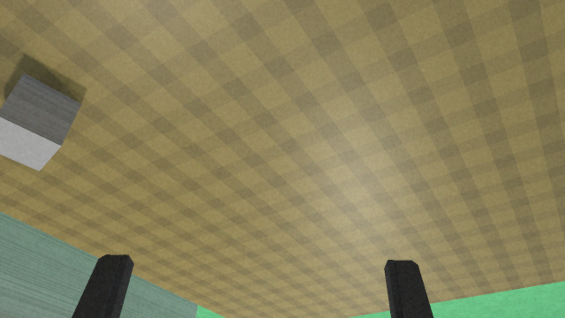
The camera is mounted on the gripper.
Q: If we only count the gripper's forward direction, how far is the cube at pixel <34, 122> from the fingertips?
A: about 4.2 inches
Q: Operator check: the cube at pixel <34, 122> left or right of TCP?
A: left
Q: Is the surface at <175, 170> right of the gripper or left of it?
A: left
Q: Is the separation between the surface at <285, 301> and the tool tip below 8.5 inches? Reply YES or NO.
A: NO
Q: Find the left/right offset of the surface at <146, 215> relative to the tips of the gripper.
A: left by 4.5 inches
